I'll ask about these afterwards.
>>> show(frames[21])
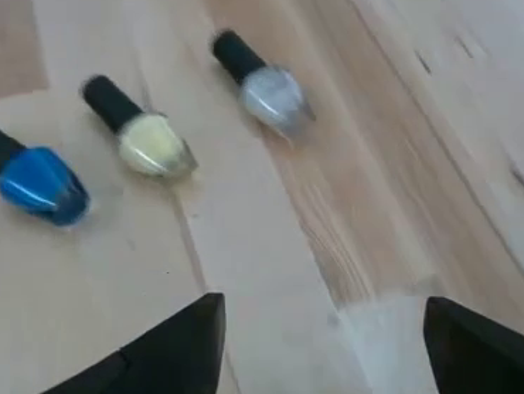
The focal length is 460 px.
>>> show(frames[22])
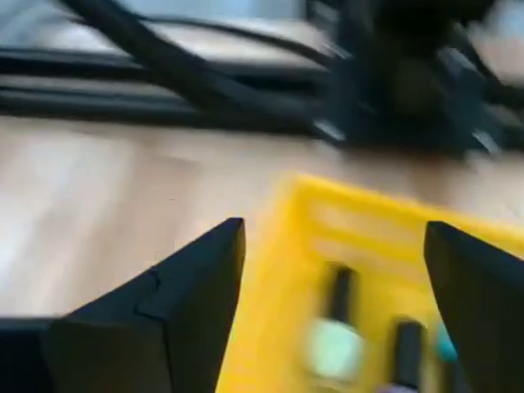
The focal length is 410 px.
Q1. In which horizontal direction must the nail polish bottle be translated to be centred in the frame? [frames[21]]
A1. right

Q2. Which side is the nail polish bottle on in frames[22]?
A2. right

